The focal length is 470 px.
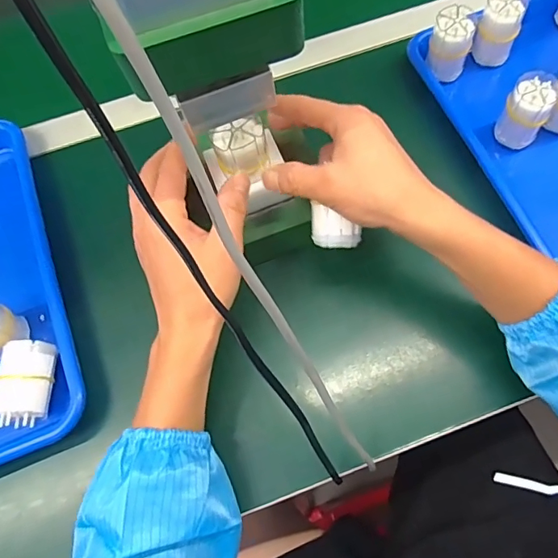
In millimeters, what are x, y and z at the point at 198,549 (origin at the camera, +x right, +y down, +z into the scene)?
(-51, 180, 316)

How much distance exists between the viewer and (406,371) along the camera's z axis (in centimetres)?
38.6

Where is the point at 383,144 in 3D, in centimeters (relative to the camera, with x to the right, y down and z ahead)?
(7.5, -9.3, 32.0)

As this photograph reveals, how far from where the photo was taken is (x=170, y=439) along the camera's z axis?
1.035 ft

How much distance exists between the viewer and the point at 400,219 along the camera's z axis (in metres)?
0.312

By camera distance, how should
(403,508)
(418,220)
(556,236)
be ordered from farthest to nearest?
(403,508), (556,236), (418,220)

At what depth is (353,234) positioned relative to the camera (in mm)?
360

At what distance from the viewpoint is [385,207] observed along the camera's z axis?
31.1cm

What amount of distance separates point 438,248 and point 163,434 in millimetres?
223

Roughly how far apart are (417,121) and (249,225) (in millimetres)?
243

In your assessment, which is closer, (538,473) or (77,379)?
(77,379)

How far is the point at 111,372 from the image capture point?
433 millimetres

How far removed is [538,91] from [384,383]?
28.8 cm

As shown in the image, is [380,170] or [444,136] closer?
[380,170]

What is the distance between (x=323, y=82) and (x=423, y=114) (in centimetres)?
12.0

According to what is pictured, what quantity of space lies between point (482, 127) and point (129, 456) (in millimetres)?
461

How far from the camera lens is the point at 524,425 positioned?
0.511 metres

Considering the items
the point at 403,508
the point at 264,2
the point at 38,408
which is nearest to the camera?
the point at 264,2

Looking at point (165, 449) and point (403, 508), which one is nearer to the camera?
point (165, 449)

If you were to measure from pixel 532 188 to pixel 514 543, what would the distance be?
355 mm

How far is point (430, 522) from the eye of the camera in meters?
0.513

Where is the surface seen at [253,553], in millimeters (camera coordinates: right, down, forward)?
(-24, 297, 510)

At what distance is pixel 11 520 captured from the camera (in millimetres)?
378
